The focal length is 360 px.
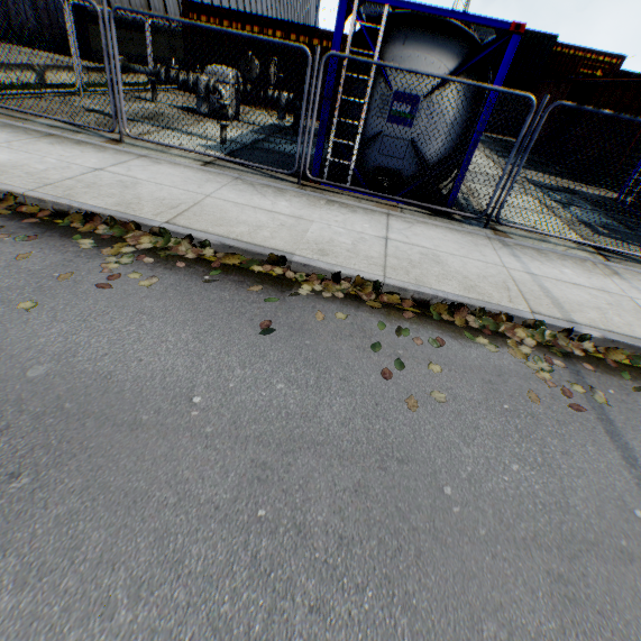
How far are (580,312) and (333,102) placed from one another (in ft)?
18.1

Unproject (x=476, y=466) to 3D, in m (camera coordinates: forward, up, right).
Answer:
(2.70, -1.10, 1.17)

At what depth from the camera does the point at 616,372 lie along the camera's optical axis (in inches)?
162

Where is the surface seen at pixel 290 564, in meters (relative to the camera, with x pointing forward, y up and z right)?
(1.94, -1.34, -0.17)

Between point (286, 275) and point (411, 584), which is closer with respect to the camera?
point (411, 584)

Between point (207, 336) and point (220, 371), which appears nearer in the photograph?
point (220, 371)

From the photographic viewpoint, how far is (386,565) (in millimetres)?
2026

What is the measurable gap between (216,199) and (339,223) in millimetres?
2007

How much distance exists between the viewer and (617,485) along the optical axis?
2.80 m

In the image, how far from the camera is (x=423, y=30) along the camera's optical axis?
6081mm

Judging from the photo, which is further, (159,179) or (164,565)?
(159,179)

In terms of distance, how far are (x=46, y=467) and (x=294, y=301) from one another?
2636 mm

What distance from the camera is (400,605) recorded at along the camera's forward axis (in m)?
1.88

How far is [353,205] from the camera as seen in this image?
6.74m

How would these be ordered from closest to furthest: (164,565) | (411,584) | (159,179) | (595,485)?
(164,565) < (411,584) < (595,485) < (159,179)

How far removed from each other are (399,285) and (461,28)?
4.85 metres

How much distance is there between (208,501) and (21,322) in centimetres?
235

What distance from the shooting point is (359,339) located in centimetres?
373

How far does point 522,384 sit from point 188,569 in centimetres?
331

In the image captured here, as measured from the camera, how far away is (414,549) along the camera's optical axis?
2.12 metres

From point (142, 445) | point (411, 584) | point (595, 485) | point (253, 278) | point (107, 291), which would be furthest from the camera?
point (253, 278)

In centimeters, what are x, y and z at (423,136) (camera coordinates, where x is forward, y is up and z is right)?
(644, 325, 182)

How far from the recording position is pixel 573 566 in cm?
222
